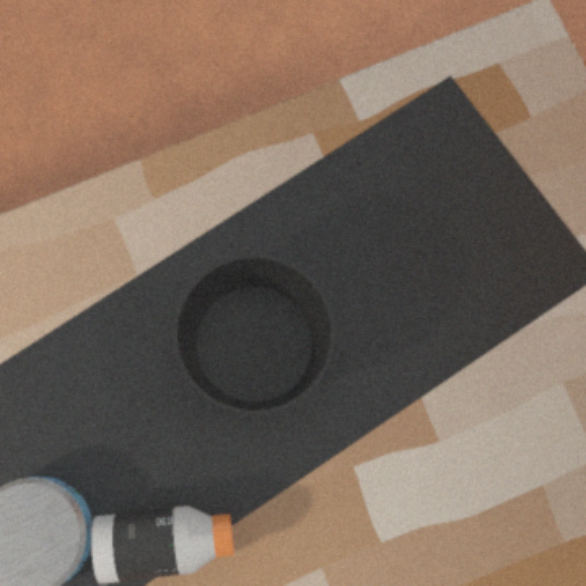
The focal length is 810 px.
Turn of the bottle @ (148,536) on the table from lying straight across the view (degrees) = 7
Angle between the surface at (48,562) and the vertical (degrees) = 90
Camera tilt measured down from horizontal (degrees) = 79
